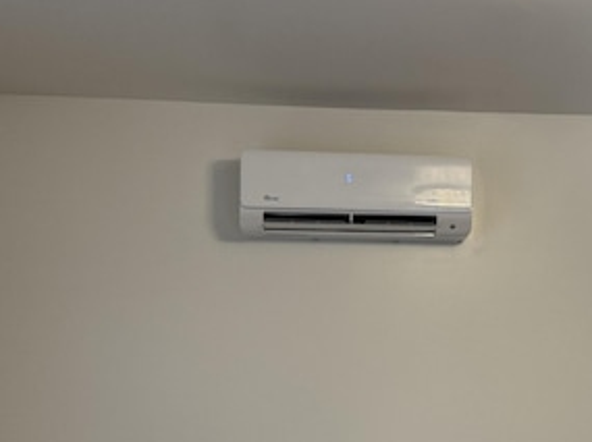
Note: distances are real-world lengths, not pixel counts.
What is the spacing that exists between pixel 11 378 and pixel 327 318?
3.57 ft

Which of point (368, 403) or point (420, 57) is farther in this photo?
point (368, 403)

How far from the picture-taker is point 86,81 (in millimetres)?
2646

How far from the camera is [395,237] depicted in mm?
2623

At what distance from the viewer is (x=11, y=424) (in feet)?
8.86

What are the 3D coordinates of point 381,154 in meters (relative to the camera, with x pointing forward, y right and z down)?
(2.58, 0.29, -0.22)

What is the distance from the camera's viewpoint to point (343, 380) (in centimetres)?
264

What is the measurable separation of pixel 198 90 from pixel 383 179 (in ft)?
2.23

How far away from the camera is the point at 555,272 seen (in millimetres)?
2630

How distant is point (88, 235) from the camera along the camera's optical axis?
2781mm

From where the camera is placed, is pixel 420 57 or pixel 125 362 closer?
pixel 420 57

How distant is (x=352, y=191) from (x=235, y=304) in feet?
1.93

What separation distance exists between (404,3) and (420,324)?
1215mm

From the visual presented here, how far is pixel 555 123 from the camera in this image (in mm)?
2701

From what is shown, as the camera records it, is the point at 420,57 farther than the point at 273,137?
No

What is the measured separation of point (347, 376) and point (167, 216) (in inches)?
33.3

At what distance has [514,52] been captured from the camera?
6.89ft

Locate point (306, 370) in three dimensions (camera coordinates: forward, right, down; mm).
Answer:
(2655, 39, 532)

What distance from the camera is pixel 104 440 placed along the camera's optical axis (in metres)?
2.68

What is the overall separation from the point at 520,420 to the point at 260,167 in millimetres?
1272

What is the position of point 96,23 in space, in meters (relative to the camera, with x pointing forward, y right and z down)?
(2.11, -0.49, -0.49)
